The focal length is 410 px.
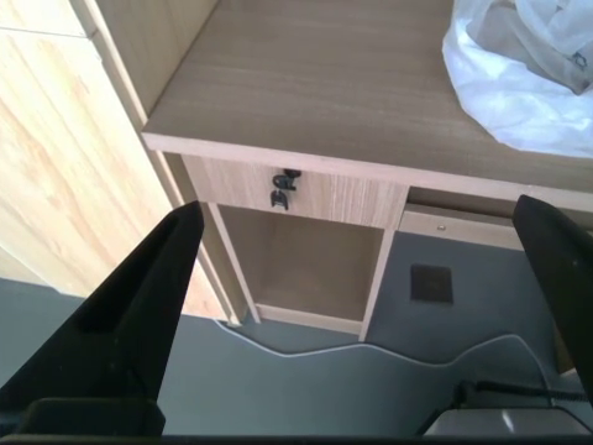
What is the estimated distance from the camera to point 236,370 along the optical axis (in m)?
1.033

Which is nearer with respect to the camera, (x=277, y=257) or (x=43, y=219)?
(x=43, y=219)

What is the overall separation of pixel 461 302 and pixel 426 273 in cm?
12.1

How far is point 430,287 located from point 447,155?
76.1 cm

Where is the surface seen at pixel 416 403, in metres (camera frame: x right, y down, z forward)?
(0.292, 0.437, 0.962)

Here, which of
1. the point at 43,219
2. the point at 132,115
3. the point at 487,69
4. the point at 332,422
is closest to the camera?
the point at 487,69

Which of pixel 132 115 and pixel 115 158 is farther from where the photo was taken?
pixel 115 158

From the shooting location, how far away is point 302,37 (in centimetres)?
58.6

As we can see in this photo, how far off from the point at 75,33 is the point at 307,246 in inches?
29.71

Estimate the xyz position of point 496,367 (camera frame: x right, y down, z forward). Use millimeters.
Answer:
(505, 367, 997)

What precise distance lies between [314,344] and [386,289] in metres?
0.254

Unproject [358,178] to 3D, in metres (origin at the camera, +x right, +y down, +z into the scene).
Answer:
(0.073, -0.049, 0.468)

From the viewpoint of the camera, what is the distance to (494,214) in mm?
534

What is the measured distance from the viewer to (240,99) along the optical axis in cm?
51.4

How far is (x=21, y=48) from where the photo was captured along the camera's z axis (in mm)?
433

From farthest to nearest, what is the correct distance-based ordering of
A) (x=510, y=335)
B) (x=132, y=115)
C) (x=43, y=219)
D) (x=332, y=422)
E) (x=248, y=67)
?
(x=510, y=335)
(x=332, y=422)
(x=43, y=219)
(x=248, y=67)
(x=132, y=115)

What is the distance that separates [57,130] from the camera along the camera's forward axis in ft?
1.741

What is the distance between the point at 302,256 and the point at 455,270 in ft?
1.516

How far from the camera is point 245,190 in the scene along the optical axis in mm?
568

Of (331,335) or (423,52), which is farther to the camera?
(331,335)

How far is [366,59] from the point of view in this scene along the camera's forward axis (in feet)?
1.814

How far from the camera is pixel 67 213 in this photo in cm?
71.0

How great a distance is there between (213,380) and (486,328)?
0.722 metres
